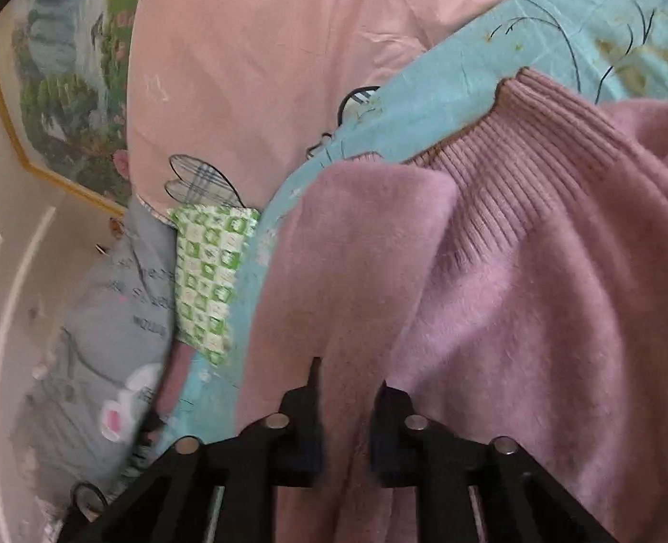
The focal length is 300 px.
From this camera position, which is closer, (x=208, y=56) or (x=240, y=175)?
(x=208, y=56)

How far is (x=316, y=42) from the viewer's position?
23.5cm

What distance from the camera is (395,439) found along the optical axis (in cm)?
7.3

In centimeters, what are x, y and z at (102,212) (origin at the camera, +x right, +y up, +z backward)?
(-134.1, 36.4, -129.1)

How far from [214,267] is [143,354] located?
27.3 cm

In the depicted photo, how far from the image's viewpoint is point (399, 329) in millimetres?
98

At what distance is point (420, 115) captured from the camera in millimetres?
197

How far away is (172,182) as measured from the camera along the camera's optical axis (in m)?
0.519

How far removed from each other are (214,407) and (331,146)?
1.648 feet

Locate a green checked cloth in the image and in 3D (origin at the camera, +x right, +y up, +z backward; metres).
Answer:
(208, 271), at (-0.262, 0.003, -0.579)

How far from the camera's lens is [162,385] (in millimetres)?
644

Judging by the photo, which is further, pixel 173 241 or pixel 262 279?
pixel 173 241

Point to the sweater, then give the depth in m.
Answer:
(562,333), 0.083 m

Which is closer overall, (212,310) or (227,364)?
(227,364)

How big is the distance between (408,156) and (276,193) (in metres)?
0.335

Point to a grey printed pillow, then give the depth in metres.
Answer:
(108, 319), 0.555 metres

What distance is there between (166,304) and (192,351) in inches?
6.07

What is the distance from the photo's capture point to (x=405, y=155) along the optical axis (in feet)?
0.663

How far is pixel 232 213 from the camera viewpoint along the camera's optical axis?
0.568m

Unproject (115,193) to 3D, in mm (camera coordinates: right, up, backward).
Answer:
(-1034, 388, -1078)
